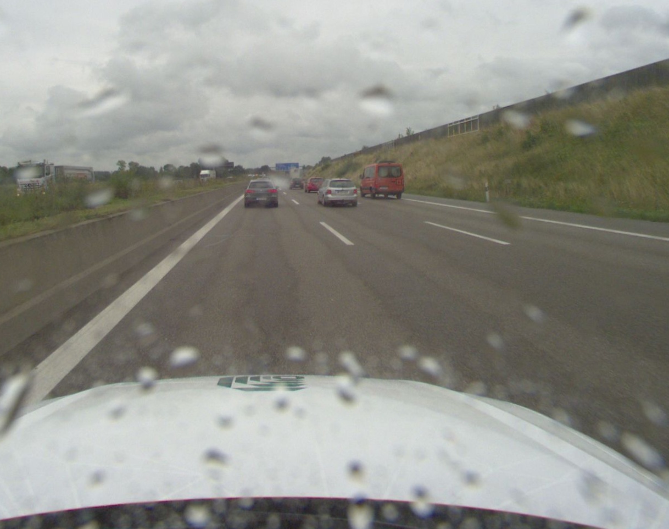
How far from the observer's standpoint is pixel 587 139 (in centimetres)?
3599

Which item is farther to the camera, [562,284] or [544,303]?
[562,284]

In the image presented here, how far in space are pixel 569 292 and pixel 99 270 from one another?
20.7 ft

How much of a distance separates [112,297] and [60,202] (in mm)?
5178

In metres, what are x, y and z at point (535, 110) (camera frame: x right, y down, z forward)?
(18.29, -14.32, 51.27)

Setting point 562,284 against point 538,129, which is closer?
point 562,284

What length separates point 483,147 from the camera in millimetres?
52135

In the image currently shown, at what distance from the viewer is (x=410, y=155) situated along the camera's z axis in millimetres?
80429

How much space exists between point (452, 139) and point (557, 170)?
34248mm

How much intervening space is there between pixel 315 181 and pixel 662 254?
4062 centimetres

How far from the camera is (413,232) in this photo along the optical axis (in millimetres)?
14967

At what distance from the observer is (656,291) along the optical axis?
307 inches

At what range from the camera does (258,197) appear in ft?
81.4

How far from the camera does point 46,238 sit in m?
5.63

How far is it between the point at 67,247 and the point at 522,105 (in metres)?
54.1

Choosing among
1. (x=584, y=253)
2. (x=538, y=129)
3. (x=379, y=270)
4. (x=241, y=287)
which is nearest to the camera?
(x=241, y=287)

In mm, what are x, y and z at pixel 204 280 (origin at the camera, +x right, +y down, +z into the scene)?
(-2012, 223, 8032)

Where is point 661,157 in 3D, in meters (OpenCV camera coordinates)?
(15.07, -5.20, 27.24)

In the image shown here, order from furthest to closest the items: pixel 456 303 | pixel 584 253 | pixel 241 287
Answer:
1. pixel 584 253
2. pixel 241 287
3. pixel 456 303

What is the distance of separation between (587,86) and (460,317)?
43692 millimetres

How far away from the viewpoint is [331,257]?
10368 millimetres

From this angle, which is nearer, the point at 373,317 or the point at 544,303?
the point at 373,317

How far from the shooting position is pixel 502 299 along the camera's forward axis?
7.10m
